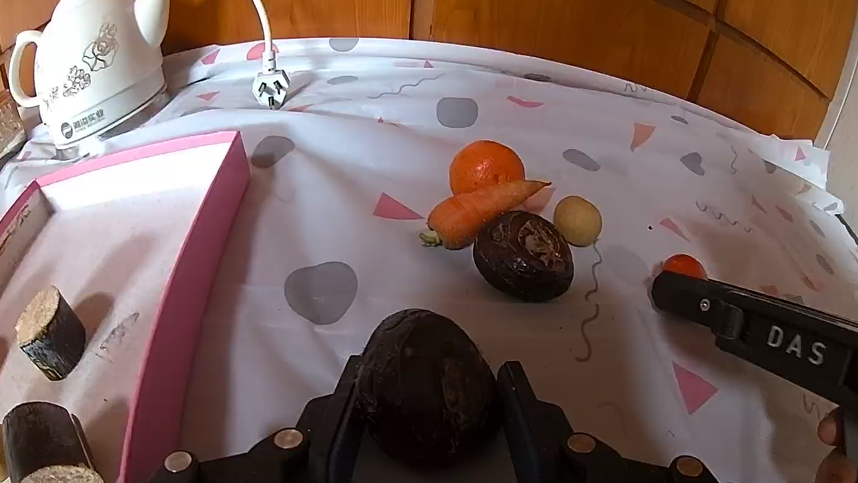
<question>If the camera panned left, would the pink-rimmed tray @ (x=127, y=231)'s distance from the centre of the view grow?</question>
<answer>No</answer>
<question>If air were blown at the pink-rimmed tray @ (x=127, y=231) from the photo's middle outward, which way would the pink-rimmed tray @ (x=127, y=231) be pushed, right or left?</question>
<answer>Left</answer>
